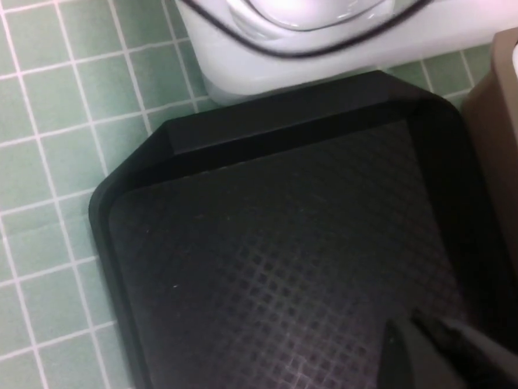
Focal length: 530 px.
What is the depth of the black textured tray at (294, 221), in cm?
41.0
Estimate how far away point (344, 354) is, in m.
0.403
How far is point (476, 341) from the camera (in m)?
0.098
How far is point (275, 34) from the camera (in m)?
0.276
